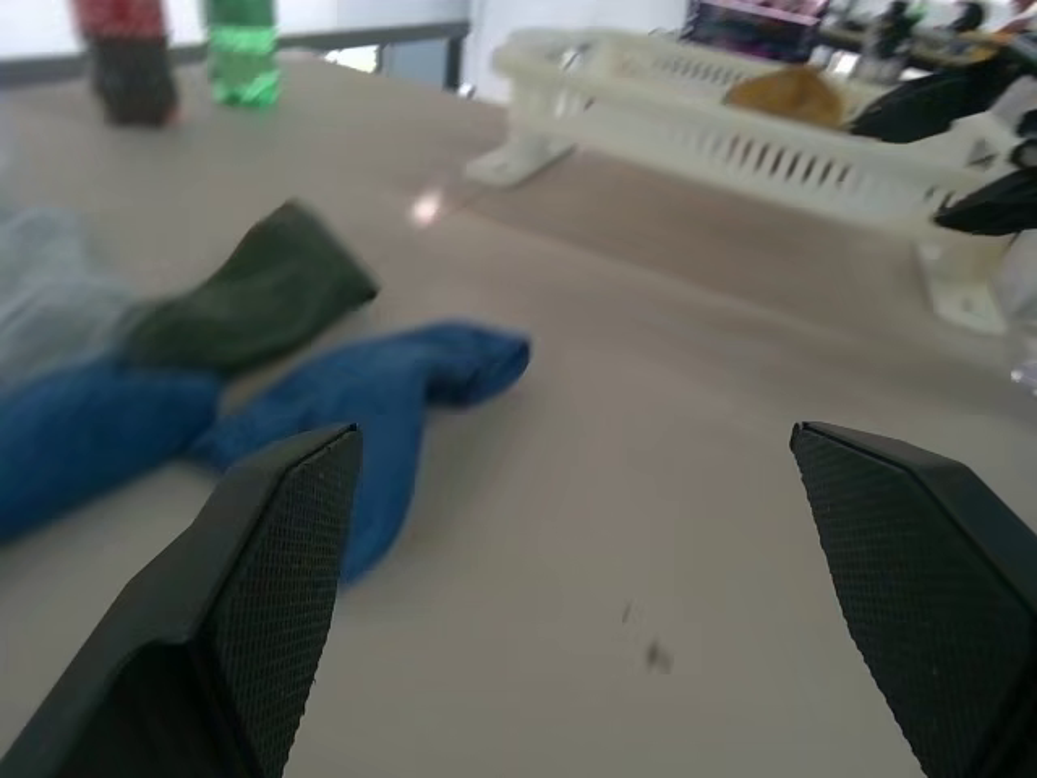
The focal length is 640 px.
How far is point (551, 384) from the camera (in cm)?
29.0
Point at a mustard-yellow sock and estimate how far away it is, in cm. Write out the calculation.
Position in the image: (785, 96)
Opposite edges: (742, 79), (844, 102)
Apparent size = sqrt((844 - 742)^2 + (102 - 79)^2) = 105 px
Physical size ≈ 6.5 cm
Depth = focal length * physical size / apparent size = 640 * 6.5 / 105 = 39.6 cm
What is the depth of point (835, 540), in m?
0.09
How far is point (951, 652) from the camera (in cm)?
6.6
